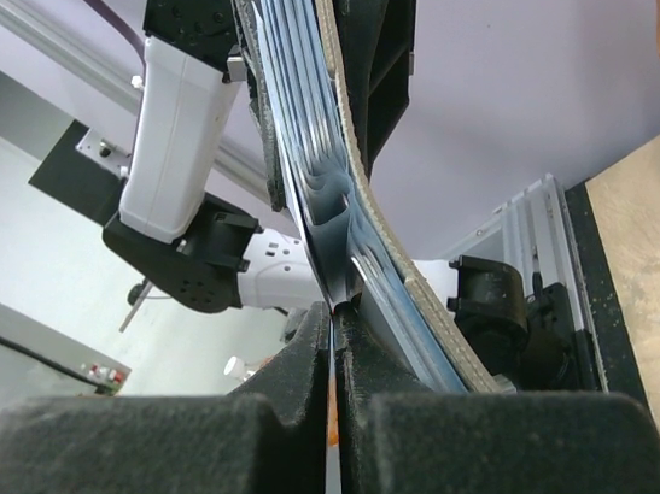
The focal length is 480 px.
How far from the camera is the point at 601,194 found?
0.568 m

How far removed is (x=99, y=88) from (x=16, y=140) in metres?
2.700

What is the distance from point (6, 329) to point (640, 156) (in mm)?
2790

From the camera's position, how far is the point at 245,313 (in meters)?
3.063

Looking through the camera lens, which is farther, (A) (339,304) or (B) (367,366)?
(A) (339,304)

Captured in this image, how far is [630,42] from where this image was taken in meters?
0.521

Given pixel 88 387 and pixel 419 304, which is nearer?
pixel 419 304

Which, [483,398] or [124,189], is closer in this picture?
[483,398]

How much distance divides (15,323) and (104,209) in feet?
5.728

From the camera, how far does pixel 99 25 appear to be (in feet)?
2.077

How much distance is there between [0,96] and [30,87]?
95.38 inches

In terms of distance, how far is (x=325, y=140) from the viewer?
0.121m

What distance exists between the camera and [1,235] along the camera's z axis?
2.569 m

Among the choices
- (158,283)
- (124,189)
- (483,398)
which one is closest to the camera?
(483,398)

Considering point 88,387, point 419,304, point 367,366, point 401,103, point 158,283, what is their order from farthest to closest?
point 88,387 > point 158,283 > point 401,103 > point 419,304 > point 367,366

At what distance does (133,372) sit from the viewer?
2.579 meters

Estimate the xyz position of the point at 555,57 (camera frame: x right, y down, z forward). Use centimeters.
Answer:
(26.4, -22.3, 55.2)

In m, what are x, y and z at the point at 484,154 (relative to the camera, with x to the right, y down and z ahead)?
(0.216, -0.129, 0.663)

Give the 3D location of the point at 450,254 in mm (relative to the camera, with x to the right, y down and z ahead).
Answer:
(198, 13, 776)

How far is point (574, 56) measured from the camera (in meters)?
0.545

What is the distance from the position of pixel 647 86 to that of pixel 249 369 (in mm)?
634

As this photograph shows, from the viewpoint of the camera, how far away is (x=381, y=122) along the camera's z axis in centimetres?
18.7

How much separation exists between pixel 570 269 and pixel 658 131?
21.5 centimetres
